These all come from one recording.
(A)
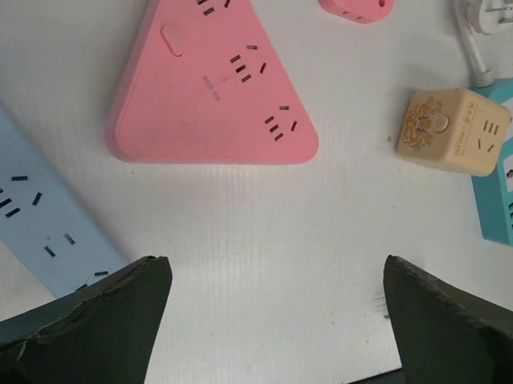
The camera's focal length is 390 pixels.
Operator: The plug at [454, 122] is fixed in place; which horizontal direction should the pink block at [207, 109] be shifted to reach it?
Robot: right
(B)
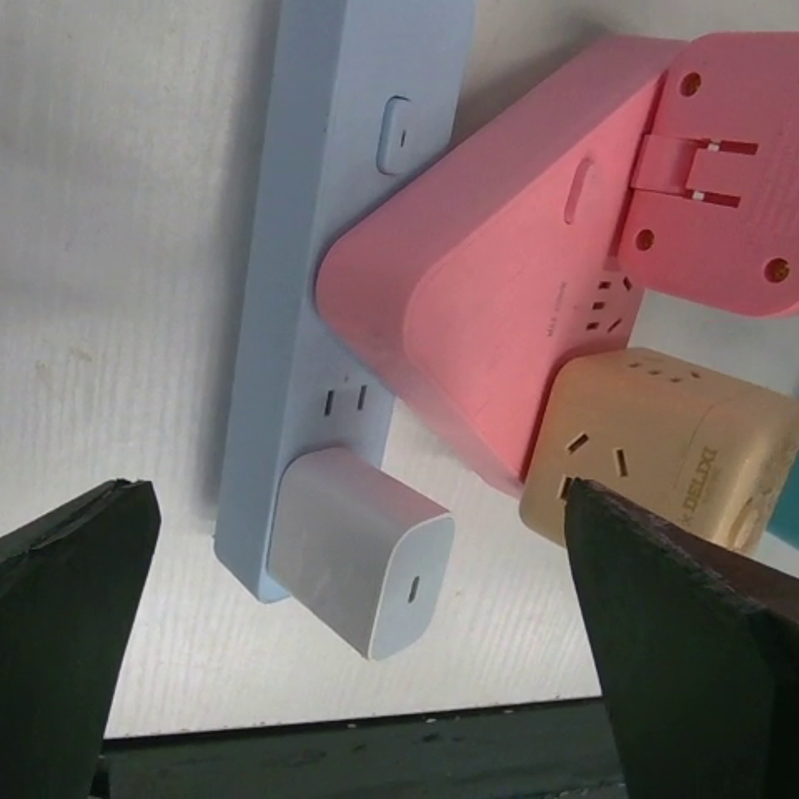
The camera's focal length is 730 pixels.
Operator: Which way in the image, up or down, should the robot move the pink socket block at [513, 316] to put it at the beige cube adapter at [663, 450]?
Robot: down
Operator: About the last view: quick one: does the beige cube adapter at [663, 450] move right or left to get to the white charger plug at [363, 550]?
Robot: left
